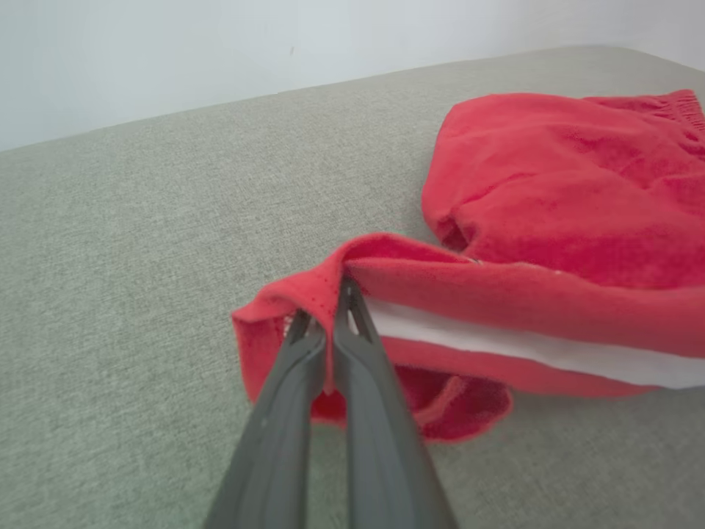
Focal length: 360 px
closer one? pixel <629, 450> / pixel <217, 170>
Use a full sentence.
The nearer to the camera, of pixel <629, 450> and pixel <217, 170>, is pixel <629, 450>.
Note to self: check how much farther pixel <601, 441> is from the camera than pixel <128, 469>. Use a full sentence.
The additional distance from the camera to pixel <601, 441>, beyond pixel <128, 469>, is 0.021m.
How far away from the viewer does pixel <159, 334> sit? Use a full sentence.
Relative to the camera, pixel <159, 334> sits at a depth of 0.137m.
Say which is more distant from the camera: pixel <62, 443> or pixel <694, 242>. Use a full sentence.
Looking at pixel <62, 443> and pixel <694, 242>, the one further back is pixel <694, 242>.
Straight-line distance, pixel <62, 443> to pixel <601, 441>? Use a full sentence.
The 3D distance between pixel <62, 443> and pixel <601, 441> comes to 0.188m.
